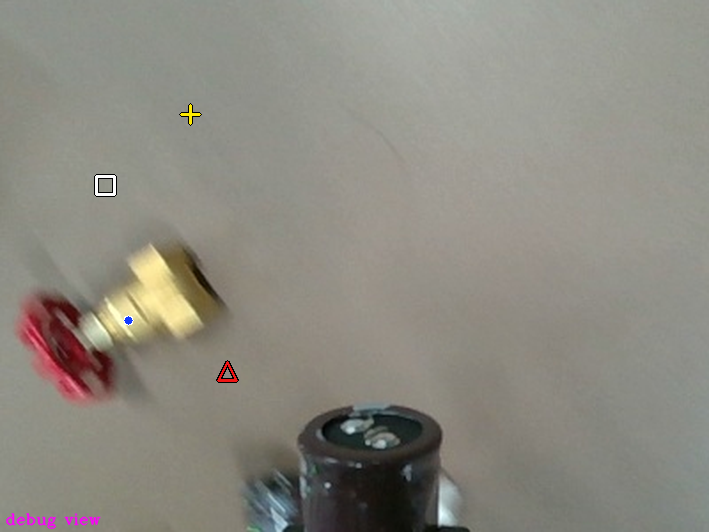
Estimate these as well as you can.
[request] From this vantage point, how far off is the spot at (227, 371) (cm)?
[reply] 32.2 cm
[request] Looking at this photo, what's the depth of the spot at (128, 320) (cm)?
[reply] 30.1 cm
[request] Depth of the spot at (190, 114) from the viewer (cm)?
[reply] 30.5 cm
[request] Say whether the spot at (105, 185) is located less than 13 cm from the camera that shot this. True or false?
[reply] false
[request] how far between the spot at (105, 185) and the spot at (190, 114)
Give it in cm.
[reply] 5.2 cm
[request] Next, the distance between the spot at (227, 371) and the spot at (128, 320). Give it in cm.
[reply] 5.0 cm
